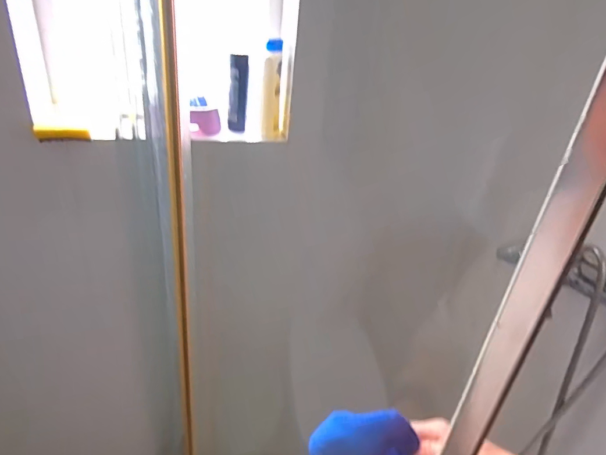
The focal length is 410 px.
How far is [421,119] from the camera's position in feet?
2.15

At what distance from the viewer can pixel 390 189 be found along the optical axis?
0.68 metres

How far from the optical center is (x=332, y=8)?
0.71 m

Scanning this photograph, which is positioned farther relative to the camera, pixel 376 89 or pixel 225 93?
pixel 225 93

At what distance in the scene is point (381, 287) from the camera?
0.67 metres

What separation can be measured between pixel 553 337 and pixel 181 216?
81.9 centimetres

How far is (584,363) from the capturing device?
81.5 centimetres

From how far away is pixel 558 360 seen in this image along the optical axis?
2.786 feet

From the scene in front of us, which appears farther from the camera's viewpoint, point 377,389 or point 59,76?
point 59,76

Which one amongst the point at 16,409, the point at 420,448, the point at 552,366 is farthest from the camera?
the point at 16,409

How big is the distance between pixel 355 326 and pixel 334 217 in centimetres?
18.3

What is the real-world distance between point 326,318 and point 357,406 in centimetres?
14.0

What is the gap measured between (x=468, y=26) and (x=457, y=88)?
8.6cm

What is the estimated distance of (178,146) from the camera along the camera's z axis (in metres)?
0.33

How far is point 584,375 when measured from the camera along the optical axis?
819 millimetres

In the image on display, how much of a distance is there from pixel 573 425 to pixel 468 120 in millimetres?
682

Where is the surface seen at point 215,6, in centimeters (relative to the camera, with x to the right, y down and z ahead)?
(-19.0, -47.9, 89.9)

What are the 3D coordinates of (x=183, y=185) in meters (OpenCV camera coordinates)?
(-0.101, -0.035, 0.351)

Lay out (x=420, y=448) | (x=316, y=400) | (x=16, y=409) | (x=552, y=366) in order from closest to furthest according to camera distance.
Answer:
(x=420, y=448) < (x=316, y=400) < (x=552, y=366) < (x=16, y=409)

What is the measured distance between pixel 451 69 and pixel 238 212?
43.5cm

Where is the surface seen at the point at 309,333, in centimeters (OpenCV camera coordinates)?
(1.0, 17.0, 66.2)

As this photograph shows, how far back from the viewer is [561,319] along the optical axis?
0.82 meters

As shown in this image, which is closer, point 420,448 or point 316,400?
point 420,448
